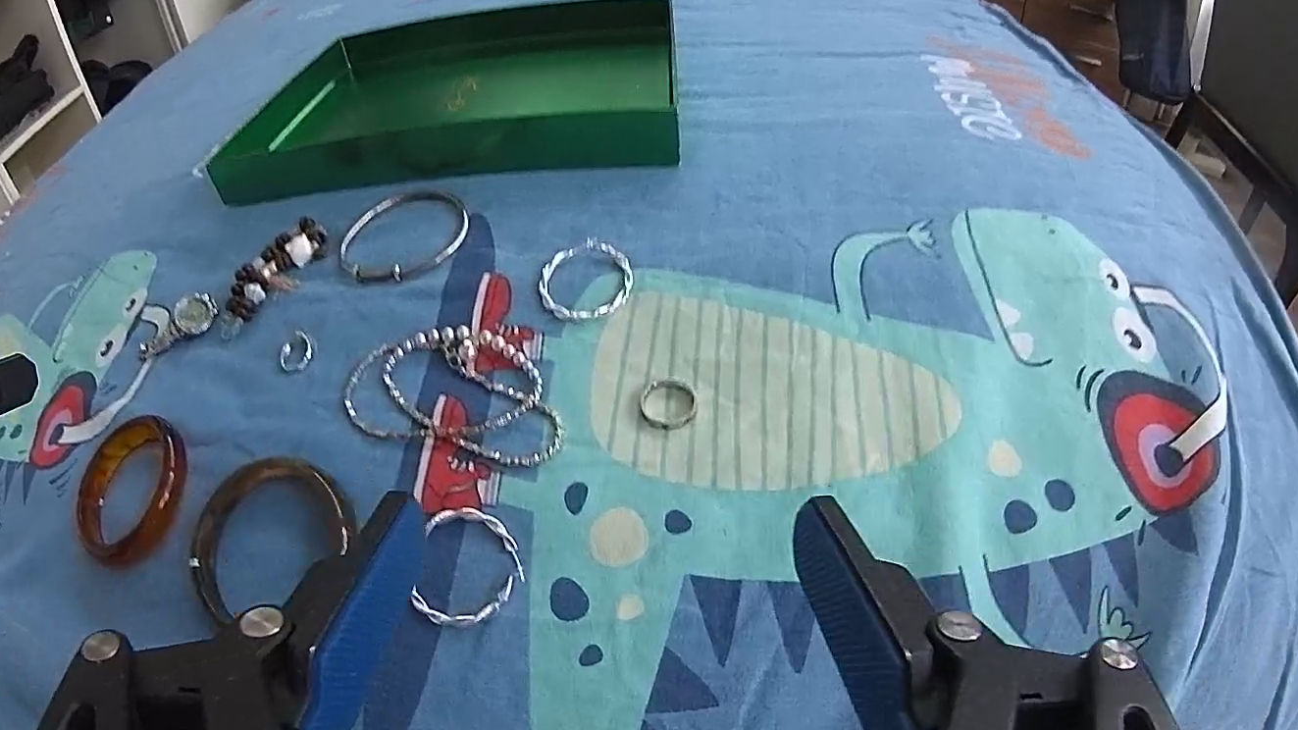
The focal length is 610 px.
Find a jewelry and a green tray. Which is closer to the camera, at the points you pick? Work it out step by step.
Jewelry: at (593, 243), depth ~ 27.0 cm
Green tray: at (554, 84), depth ~ 38.8 cm
Compare the depths: 27.0 < 38.8
Closer to the camera: jewelry
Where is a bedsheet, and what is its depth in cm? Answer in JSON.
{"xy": [941, 296], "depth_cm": 22.9}
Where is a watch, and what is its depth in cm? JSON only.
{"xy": [194, 310], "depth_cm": 27.5}
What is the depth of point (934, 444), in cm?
18.9
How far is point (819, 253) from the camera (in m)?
0.251
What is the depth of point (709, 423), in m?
0.209
